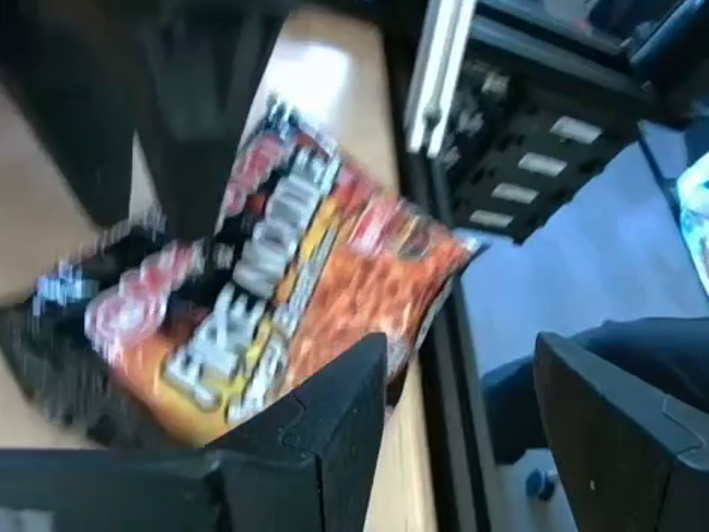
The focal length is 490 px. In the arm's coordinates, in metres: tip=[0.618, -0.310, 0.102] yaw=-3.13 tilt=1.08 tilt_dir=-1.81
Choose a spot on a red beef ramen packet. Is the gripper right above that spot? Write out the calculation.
Red beef ramen packet: at (217, 318)
Spot straight below the gripper: (331, 464)
Offset right in the image ≈ -0.052 m
Offset up in the image ≈ 0.031 m
Image right, in the arm's axes = (cos(yaw), sin(yaw)) = (cos(-3.13), sin(-3.13)) = (-1.000, -0.012)
Image up, in the arm's axes = (-sin(yaw), cos(yaw)) = (0.012, -1.000)
Move = offset right * image right + offset up * image up = -0.052 * (-1.000, -0.012) + 0.031 * (0.012, -1.000) = (0.052, -0.030) m
Target = tip + move = (0.618, -0.310) + (0.052, -0.030) = (0.670, -0.340) m
Length of the move = sqrt(0.052^2 + (-0.030)^2) = 0.060 m
Lined up (within 0.02 m)? 0.060 >= 0.02, so no
